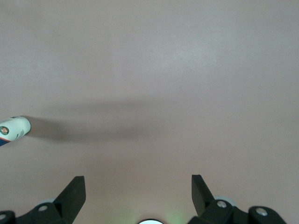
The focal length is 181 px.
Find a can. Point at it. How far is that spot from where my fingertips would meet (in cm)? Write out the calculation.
Where the fingertips would meet: pixel (138, 178), depth ≈ 16.4 cm
Can: pixel (13, 130), depth ≈ 55.2 cm
Ahead = object depth - fingertip depth = 55.2 - 16.4 = 38.8 cm
Right of the fingertips ≈ -41.2 cm
Down from the fingertips ≈ -0.7 cm
Total distance = √(ahead² + right² + down²) = √(38.8² + (-41.2)² + (-0.7)²) = 56.6 cm
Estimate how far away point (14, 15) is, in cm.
56.6
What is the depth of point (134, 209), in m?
0.694
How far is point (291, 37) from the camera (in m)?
0.554
